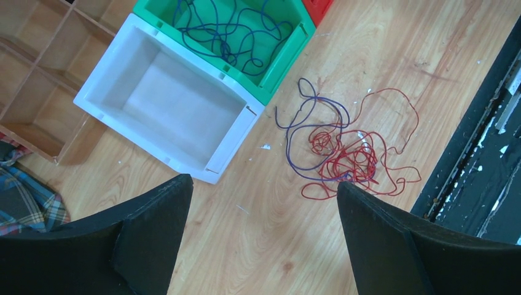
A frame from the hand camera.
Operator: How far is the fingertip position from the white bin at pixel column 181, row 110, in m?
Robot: 0.260 metres
